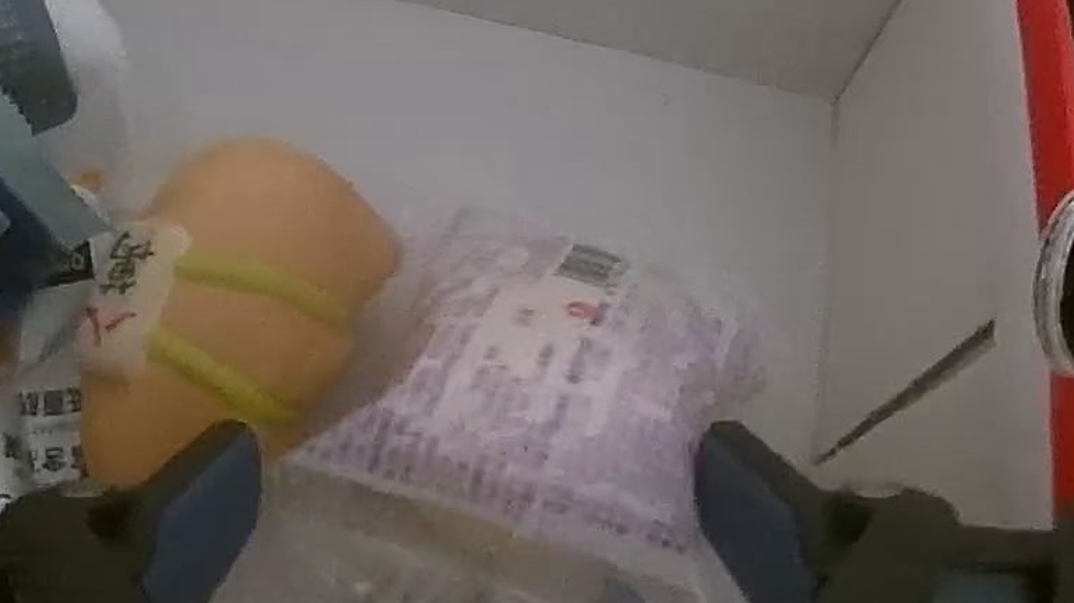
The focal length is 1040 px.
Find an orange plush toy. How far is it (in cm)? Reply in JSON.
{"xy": [222, 307], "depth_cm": 17.4}
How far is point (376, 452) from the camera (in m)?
0.16
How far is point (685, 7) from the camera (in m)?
0.25
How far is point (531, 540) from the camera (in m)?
0.16
